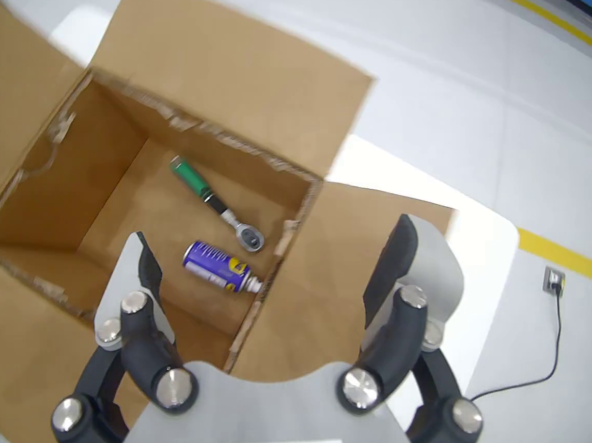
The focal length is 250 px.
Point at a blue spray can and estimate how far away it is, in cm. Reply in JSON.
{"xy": [217, 265], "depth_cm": 34.8}
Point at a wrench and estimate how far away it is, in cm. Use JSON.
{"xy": [214, 203], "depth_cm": 39.1}
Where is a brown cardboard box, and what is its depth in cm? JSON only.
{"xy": [214, 64], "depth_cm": 26.7}
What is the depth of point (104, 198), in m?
0.398
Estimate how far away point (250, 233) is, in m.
0.379
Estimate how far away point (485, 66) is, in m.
1.259
